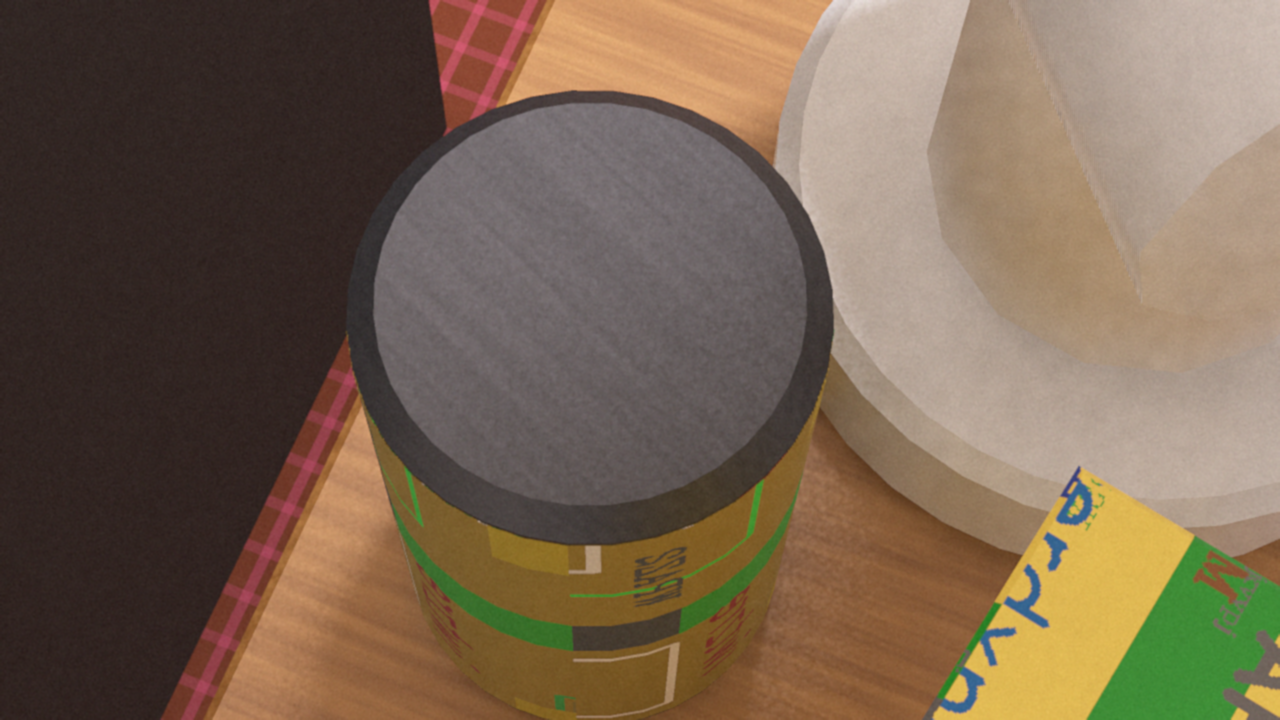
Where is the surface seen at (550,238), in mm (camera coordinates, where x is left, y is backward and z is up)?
(12, -329, 16)

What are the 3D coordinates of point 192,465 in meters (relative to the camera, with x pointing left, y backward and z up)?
(0.205, -1.120, -0.048)

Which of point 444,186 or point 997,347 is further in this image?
point 997,347

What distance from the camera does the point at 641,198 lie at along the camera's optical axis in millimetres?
332

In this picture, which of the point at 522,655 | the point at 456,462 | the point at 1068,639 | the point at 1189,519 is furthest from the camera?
the point at 1189,519

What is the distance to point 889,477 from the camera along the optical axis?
0.439m

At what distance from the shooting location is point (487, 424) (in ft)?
1.050

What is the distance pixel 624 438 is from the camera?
0.320 m

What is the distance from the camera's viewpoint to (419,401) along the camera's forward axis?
32.1 centimetres

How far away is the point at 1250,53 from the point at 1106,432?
0.490 feet

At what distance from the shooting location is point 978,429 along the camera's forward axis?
16.25 inches

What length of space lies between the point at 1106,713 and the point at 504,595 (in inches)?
5.14

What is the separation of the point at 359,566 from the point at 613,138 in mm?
133

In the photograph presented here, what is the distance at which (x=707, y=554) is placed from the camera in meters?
0.339

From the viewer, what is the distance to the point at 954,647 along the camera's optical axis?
0.436 meters

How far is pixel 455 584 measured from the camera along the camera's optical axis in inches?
14.34

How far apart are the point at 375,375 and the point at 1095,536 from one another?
11.4cm

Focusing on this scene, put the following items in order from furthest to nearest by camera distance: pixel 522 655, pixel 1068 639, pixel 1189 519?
pixel 1189 519
pixel 522 655
pixel 1068 639

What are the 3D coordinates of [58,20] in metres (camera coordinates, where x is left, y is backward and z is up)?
(0.187, -0.786, 0.109)

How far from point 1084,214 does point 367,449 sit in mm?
145

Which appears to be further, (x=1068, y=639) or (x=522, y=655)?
(x=522, y=655)

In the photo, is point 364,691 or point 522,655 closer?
point 522,655
